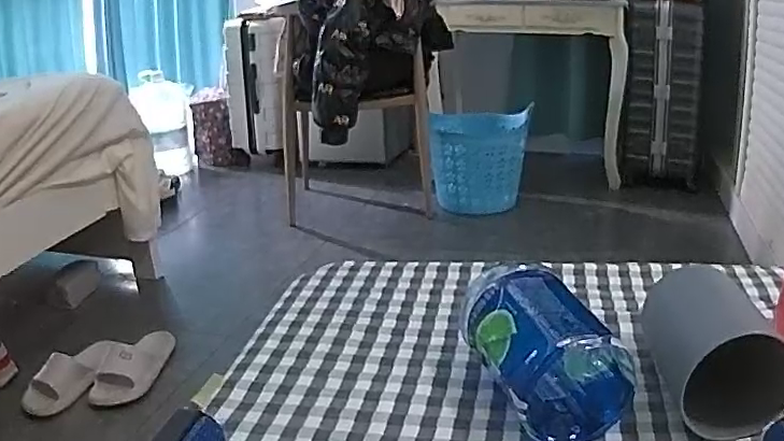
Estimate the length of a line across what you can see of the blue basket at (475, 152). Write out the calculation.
True span ≈ 29.5 cm
Edge pixels: (433, 164), (523, 160)
Span in pixels = √((523 - 433)² + (164 - 160)²) = 90 px
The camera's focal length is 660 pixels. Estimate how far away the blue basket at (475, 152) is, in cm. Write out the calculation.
Distance = focal length · true span / span in pixels = 660 · 29.5 / 90 = 216.3 cm
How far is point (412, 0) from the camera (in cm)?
182.0
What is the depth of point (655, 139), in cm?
235.1
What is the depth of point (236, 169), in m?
2.702
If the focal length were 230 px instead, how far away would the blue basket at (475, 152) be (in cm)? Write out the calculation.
Distance = focal length · true span / span in pixels = 230 · 29.5 / 90 = 75.4 cm
